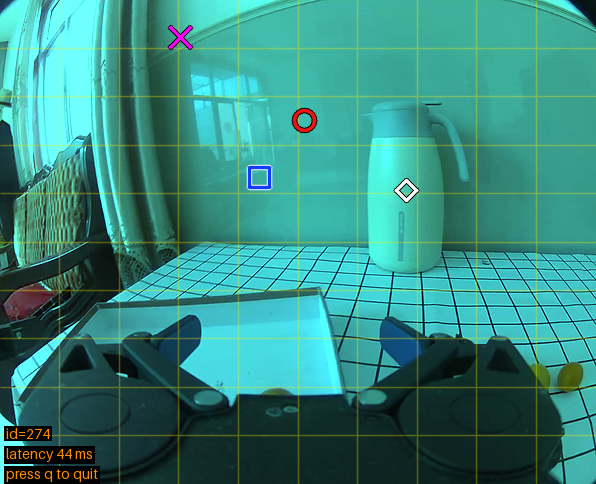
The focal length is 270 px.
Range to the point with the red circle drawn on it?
51.7 cm
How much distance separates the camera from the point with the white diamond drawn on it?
38.1 cm
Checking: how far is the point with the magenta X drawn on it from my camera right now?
53.3 cm
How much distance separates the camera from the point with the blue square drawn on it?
59.8 cm
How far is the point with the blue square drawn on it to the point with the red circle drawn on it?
16.0 cm
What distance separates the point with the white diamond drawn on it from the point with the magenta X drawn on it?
69.3 cm
